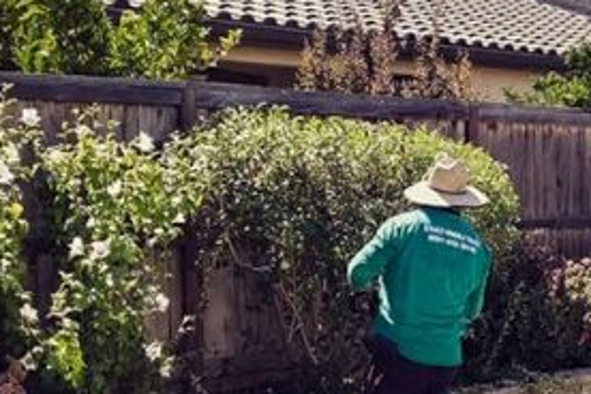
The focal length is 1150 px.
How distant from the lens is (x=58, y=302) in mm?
5704

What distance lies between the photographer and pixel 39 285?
6.03 meters

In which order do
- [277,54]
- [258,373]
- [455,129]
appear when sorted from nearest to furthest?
[258,373]
[455,129]
[277,54]

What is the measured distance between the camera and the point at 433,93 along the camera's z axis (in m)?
9.65

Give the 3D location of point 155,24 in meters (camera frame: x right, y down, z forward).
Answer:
(-0.93, -1.15, 7.74)

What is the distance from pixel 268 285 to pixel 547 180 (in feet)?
10.6

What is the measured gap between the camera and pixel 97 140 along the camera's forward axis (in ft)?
20.4

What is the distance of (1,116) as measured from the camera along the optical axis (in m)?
5.90

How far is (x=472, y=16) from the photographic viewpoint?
51.7 feet

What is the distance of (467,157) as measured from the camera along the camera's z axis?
7.32 meters

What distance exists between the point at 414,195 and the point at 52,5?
271 cm

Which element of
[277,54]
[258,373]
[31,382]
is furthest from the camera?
[277,54]

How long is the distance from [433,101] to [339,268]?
6.98ft

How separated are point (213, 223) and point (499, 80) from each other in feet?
28.0

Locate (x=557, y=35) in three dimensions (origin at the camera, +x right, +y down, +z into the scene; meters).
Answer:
(3.75, -2.31, 16.13)

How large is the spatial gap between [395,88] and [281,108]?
3129 mm

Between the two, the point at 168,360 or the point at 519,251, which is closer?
the point at 168,360

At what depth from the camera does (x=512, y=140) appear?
28.5ft

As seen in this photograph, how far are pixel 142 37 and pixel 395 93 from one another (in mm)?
2843

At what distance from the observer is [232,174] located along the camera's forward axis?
248 inches

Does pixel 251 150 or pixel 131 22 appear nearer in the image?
pixel 251 150

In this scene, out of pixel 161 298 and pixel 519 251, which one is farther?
pixel 519 251

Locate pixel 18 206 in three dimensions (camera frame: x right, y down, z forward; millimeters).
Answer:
(-1304, 42, 5572)
